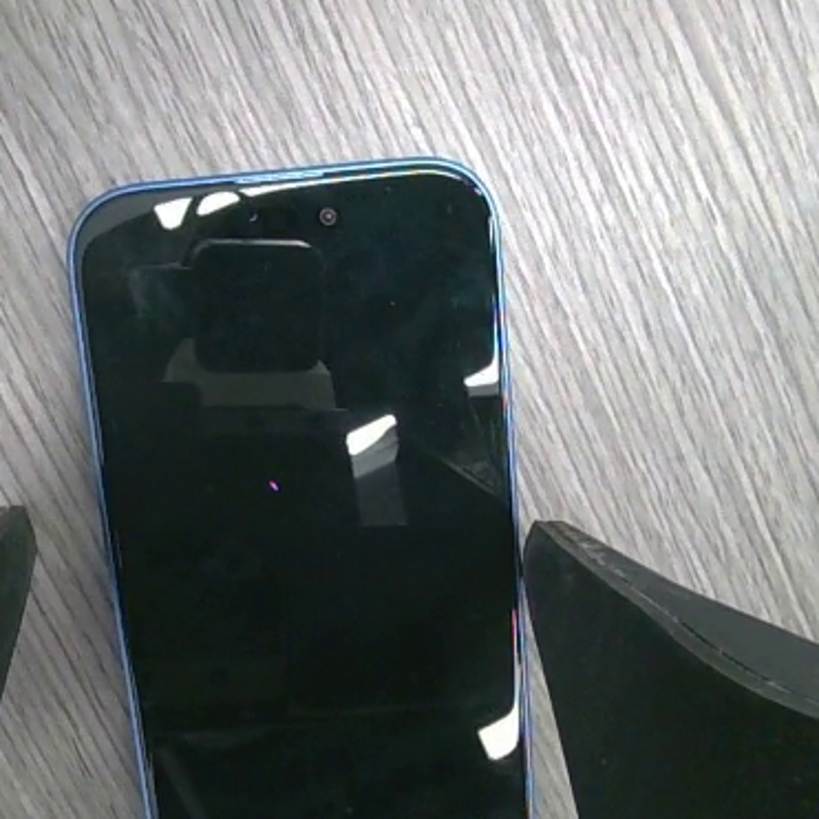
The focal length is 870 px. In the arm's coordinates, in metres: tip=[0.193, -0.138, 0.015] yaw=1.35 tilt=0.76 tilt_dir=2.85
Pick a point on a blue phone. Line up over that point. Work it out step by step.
Blue phone: at (305, 555)
Going straight down, the gripper lands at: (272, 539)
Gap right in the image ≈ 0.006 m
Gap up in the image ≈ -0.003 m
Image right, in the arm's axes = (cos(yaw), sin(yaw)) = (cos(1.35), sin(1.35)) = (0.219, 0.976)
Image up, in the arm's axes = (-sin(yaw), cos(yaw)) = (-0.976, 0.219)
Move = gap right × image right + gap up × image up = 0.006 × (0.219, 0.976) + (-0.003) × (-0.976, 0.219) = (0.004, 0.005) m
Target = tip + move = (0.193, -0.138) + (0.004, 0.005) = (0.197, -0.133) m
Distance to move = √(0.004² + 0.005²) = 0.006 m
Lined up before moving (within 0.02 m)? 0.006 < 0.02, so yes
